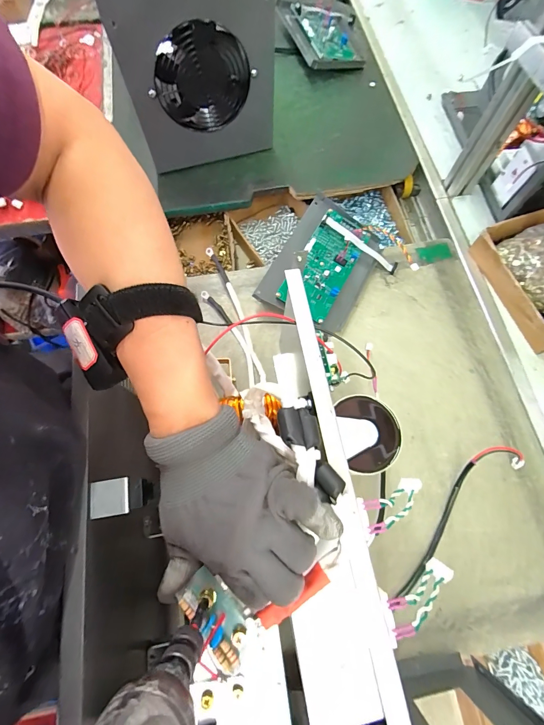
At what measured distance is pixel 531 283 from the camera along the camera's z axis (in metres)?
0.497

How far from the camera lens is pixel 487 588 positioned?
42.1 centimetres

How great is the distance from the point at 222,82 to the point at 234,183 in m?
0.154

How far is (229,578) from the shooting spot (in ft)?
0.699

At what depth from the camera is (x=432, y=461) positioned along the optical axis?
469mm

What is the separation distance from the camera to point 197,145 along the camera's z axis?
0.602 m

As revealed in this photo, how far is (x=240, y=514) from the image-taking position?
20.7 cm

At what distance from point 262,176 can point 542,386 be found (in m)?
0.612

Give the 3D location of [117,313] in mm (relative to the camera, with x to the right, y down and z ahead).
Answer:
(-99, -31, 207)

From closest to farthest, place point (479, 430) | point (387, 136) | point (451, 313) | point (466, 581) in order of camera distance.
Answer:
point (466, 581), point (479, 430), point (451, 313), point (387, 136)

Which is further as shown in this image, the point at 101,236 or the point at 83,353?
the point at 83,353

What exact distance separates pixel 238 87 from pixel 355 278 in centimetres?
36.8

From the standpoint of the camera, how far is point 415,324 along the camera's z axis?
1.782ft

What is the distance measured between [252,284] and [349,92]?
21.08 inches

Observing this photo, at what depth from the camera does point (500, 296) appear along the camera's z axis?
0.535 m

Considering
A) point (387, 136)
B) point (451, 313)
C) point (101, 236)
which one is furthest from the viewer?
point (387, 136)

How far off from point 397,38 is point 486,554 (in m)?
1.176

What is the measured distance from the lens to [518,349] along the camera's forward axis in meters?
0.522

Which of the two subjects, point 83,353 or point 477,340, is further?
point 477,340

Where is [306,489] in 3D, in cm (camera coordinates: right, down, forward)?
(2.3, 8.3, 21.1)

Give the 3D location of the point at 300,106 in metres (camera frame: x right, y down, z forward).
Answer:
(0.062, -0.562, 0.709)

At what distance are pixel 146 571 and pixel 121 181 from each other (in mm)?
414

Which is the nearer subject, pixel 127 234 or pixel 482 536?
pixel 127 234
